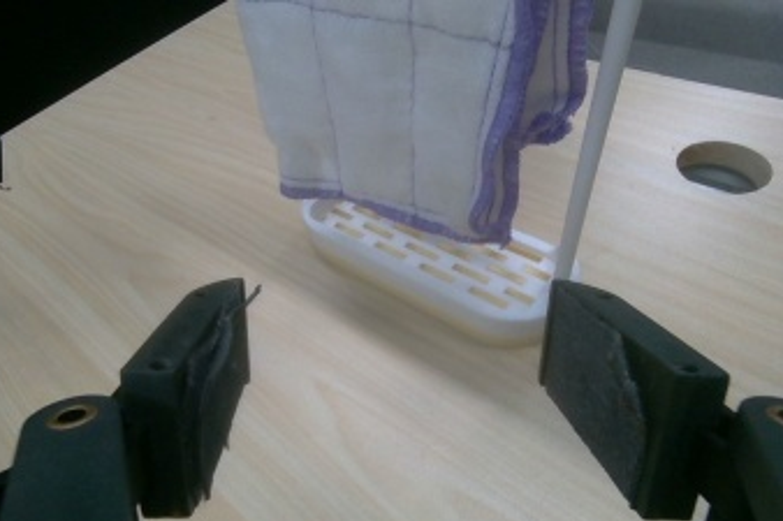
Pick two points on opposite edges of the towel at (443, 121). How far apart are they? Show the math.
Real size ≈ 13.3 cm
Opposite edges: (265, 121), (568, 121)
Size in the image = 568 - 265 = 303 px
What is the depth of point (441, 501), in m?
0.21
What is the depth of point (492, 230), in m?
0.21
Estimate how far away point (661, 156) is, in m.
0.32
